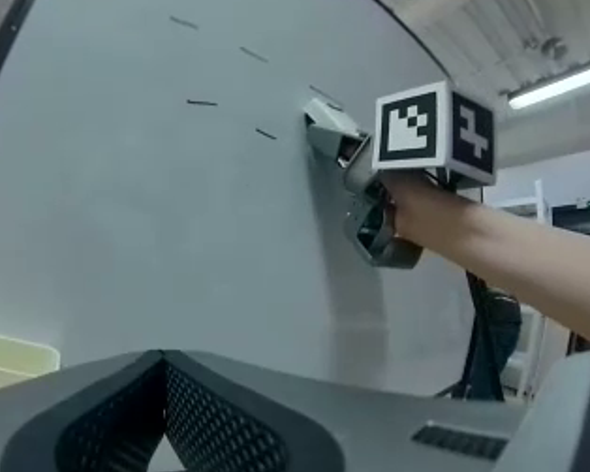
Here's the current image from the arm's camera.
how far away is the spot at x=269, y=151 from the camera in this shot Approximately 33.5 cm
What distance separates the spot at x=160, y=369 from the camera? Approximately 9.1 cm
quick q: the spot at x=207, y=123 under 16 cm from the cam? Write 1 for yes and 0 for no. 0
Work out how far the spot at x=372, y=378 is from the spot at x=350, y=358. Approximately 9.2 cm
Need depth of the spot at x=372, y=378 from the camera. Approximately 49.4 cm
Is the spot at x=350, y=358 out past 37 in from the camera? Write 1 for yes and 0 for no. 0
